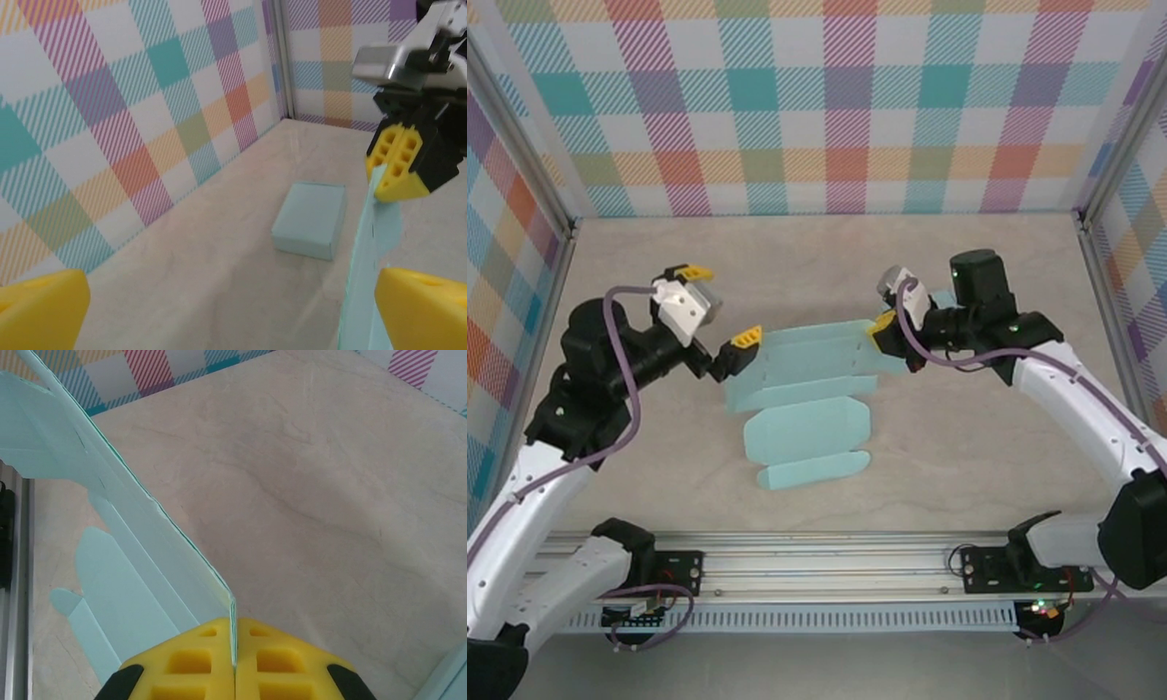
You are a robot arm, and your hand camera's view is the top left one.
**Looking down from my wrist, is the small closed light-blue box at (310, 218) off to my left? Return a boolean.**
false

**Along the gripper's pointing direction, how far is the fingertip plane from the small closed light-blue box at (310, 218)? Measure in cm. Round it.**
around 35 cm

